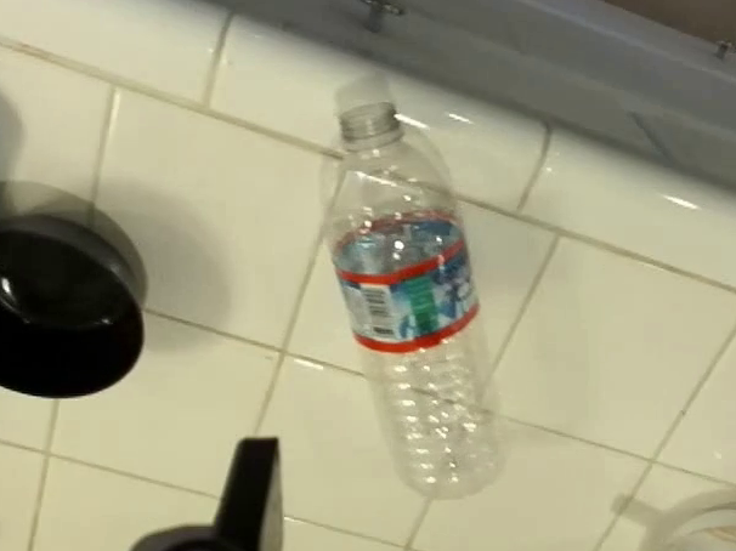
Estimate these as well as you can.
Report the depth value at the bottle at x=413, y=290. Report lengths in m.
0.39 m.
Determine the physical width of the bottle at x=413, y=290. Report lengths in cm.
6 cm.
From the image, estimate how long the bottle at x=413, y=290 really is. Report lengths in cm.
23 cm.
